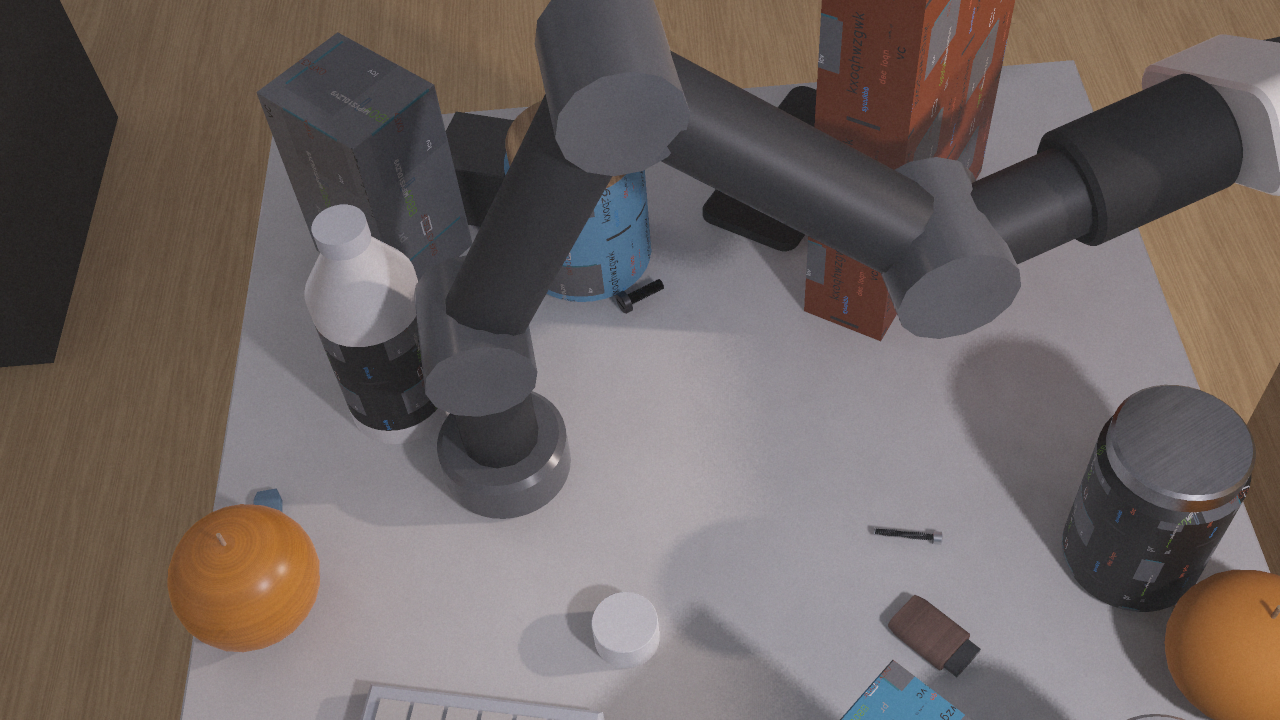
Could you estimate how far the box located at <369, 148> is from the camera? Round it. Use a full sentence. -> The distance from the camera to the box located at <369, 148> comes out to 81 cm.
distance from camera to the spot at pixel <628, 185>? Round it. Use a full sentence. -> The photo places the spot at pixel <628, 185> at a depth of 84 cm.
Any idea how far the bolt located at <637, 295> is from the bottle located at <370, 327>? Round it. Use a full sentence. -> The Euclidean distance from the bolt located at <637, 295> to the bottle located at <370, 327> measures 21 cm.
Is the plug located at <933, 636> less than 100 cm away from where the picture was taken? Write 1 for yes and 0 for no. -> 1
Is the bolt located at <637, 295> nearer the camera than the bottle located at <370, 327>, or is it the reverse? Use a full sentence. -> In this photo, of the bolt located at <637, 295> and the bottle located at <370, 327>, the one closer to the camera is the bottle.
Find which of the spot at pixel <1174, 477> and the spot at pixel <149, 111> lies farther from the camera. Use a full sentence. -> Between the spot at pixel <1174, 477> and the spot at pixel <149, 111>, the object deeper in the scene is the spot at pixel <149, 111>.
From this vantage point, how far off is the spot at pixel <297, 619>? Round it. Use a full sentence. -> The depth at the spot at pixel <297, 619> is 74 cm.
